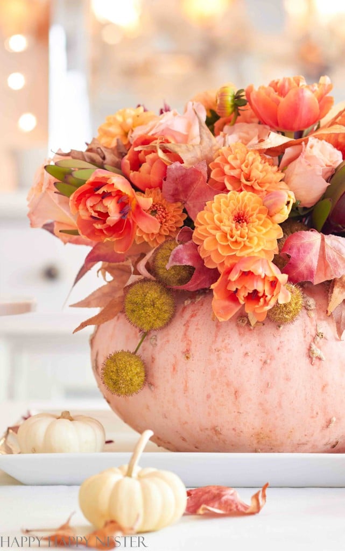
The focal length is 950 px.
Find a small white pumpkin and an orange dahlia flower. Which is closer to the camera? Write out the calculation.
Small white pumpkin: at (134, 495), depth ≈ 62.5 cm
Orange dahlia flower: at (234, 230), depth ≈ 75.3 cm
Compare the depths: 62.5 < 75.3
Closer to the camera: small white pumpkin
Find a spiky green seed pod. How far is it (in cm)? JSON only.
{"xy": [148, 305], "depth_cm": 80.9}
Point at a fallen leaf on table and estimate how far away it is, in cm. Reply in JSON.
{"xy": [85, 541], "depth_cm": 63.5}
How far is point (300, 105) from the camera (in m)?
0.827
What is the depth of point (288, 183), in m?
0.808
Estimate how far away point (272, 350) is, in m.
0.788
